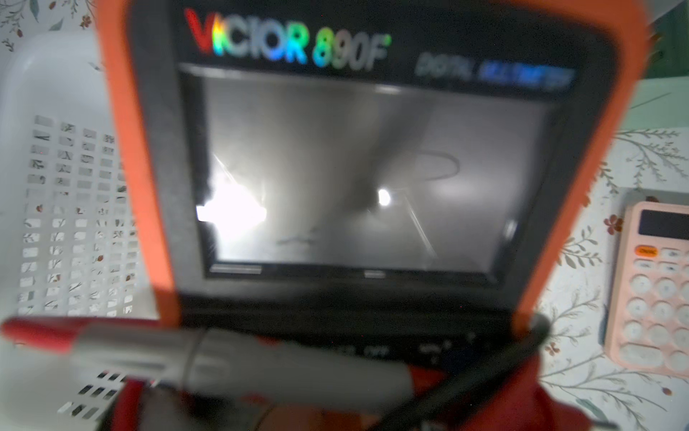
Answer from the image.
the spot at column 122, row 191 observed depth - 25 centimetres
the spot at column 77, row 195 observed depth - 22 centimetres
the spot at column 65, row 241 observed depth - 21 centimetres
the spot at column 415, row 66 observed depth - 5 centimetres
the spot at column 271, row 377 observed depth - 6 centimetres
